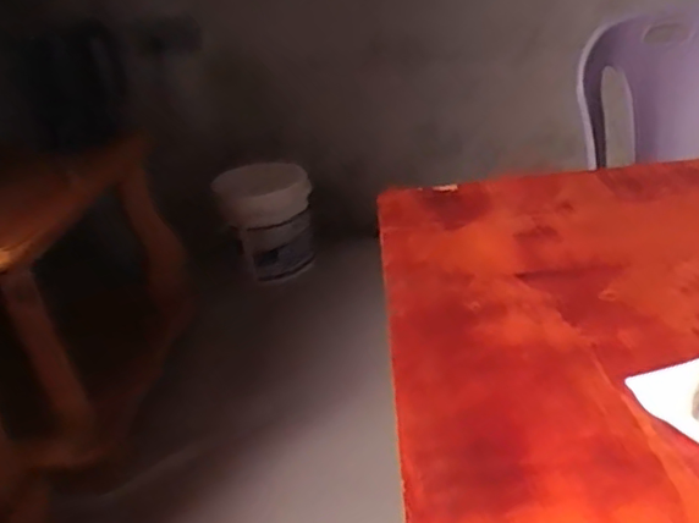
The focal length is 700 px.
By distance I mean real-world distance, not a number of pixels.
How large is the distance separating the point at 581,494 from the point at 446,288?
30.1 cm

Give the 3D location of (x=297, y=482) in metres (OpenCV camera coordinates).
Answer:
(-0.099, 0.422, 1.337)

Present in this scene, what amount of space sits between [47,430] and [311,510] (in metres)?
0.50

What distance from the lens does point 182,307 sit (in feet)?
6.59

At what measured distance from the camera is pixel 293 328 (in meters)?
2.15

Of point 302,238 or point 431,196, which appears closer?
point 431,196

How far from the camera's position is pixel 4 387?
118.8 centimetres

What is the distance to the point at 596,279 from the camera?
0.70m

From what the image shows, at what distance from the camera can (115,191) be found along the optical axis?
1.47m

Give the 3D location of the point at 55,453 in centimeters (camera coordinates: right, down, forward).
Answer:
(-51.7, 33.9, 123.0)

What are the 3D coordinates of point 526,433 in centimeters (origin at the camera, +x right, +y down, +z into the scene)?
(13.1, 12.8, 52.0)

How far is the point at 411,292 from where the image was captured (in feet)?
2.40

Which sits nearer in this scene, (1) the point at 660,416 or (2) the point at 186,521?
(1) the point at 660,416

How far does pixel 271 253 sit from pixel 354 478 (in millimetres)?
674

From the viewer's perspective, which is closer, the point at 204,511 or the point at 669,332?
the point at 669,332

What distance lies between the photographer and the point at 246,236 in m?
1.80

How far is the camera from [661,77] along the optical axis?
1286 millimetres

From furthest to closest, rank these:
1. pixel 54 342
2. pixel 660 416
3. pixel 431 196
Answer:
pixel 54 342 → pixel 431 196 → pixel 660 416

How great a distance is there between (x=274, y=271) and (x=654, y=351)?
1324mm

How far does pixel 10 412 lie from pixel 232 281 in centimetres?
79.3

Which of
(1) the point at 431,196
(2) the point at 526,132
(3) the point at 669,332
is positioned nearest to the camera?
(3) the point at 669,332

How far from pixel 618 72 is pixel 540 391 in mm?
898

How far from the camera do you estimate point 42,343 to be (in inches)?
47.11
